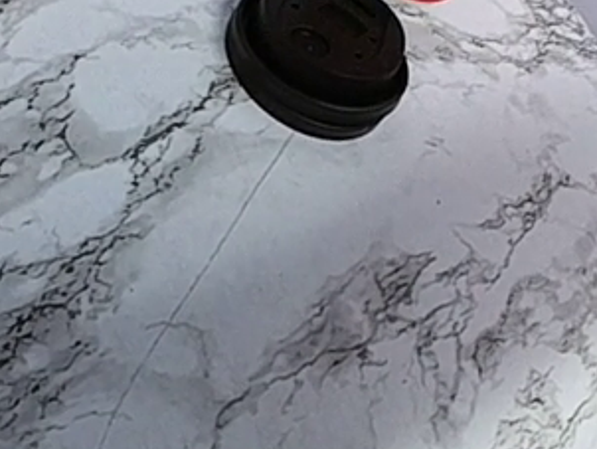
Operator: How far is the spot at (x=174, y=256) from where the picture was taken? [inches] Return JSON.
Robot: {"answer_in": 9.8}
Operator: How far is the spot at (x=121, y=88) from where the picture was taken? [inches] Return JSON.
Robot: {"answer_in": 10.6}
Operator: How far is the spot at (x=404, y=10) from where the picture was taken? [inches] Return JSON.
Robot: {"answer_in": 15.0}
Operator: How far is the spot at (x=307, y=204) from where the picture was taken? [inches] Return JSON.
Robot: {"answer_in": 11.4}
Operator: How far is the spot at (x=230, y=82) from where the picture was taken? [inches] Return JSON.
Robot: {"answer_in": 11.7}
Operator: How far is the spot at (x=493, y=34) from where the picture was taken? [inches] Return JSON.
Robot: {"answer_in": 16.5}
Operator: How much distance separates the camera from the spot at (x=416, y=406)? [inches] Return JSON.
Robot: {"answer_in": 10.7}
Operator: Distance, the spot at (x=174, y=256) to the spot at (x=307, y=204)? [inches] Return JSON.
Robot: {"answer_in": 2.6}
